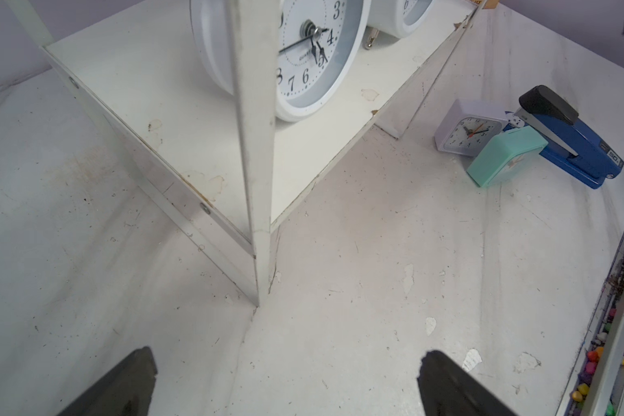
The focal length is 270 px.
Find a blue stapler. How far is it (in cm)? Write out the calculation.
Location: (578, 150)
Opposite edges: (523, 95), (603, 180)
Apparent size = √((603 - 523)² + (180 - 95)²) = 117 px
Physical size ≈ 15.4 cm
Distance = focal length · physical size / apparent size = 270 · 15.4 / 117 = 35.5 cm
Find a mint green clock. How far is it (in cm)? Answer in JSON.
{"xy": [510, 150], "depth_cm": 31.4}
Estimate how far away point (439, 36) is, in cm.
22.5
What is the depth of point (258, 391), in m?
0.249
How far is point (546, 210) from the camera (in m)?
0.357
